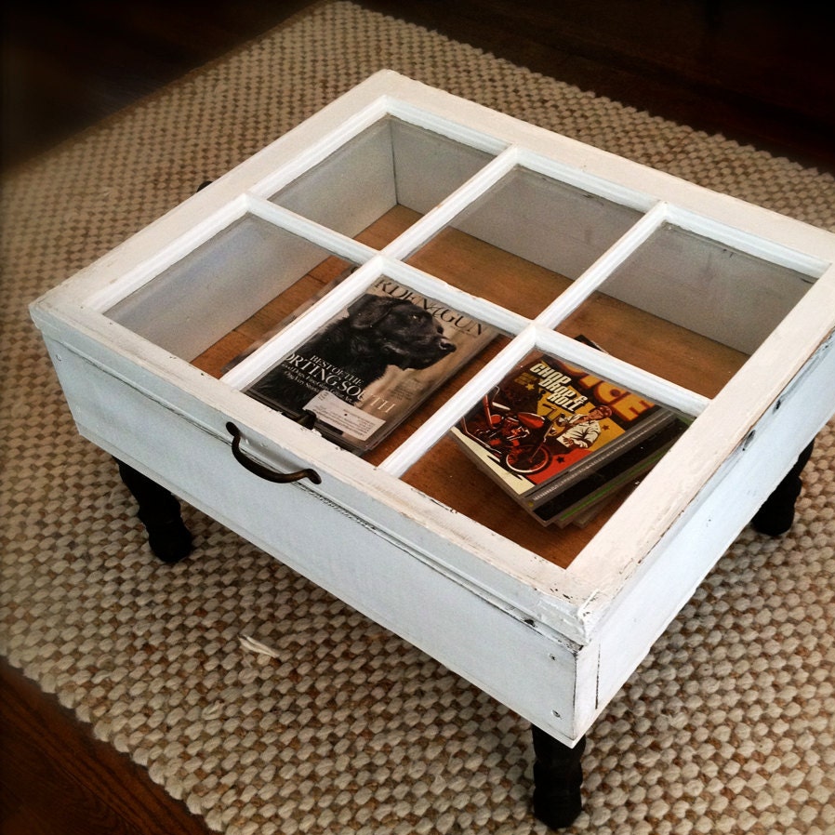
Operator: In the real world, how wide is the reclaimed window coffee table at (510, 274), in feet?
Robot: 3 ft
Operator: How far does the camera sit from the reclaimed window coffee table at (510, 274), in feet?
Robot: 7 ft
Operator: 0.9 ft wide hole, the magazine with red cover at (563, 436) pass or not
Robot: Yes
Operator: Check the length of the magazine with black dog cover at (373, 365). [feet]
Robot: 1 ft
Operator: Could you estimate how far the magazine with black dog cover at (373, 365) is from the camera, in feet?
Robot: 7 ft
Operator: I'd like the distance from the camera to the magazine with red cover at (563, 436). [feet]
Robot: 7 ft
